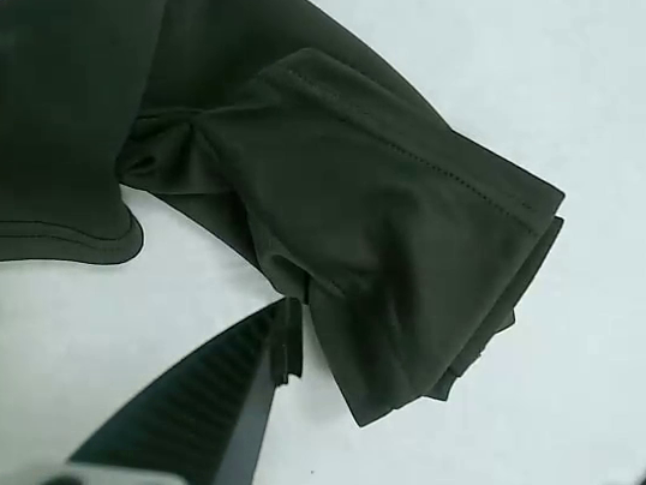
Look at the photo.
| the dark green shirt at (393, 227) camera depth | 191 millimeters |
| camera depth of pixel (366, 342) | 201 millimeters |
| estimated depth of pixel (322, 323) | 213 millimeters |
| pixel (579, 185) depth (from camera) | 227 millimeters |
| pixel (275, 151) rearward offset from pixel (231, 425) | 102 millimeters |
